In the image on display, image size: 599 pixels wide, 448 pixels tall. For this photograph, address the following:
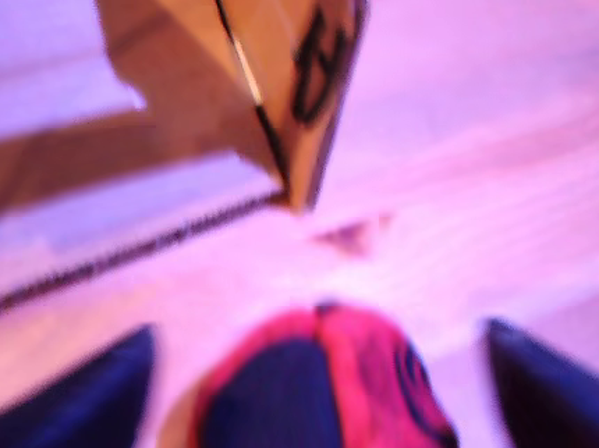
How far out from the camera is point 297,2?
0.14 meters

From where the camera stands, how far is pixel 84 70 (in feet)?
0.54

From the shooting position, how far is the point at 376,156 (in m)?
0.21

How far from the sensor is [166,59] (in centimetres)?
17.2

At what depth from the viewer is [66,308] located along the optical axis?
0.535 feet

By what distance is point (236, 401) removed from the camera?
119 mm

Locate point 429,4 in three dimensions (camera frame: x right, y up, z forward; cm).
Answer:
(5.4, 9.1, 25.8)

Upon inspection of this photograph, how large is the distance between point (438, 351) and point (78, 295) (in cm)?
9.7

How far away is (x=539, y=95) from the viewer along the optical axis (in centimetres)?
23.7

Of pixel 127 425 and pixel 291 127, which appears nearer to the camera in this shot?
pixel 127 425

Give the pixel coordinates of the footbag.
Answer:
[321, 429]

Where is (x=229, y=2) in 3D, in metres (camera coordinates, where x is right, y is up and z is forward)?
(-0.020, 0.062, 0.173)

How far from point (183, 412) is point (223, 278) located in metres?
0.04

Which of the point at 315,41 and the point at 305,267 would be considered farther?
the point at 305,267

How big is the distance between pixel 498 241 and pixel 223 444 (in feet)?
0.38

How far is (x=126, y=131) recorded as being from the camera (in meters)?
0.17

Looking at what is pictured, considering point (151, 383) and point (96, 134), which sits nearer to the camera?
point (151, 383)

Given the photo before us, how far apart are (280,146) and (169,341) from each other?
0.206ft
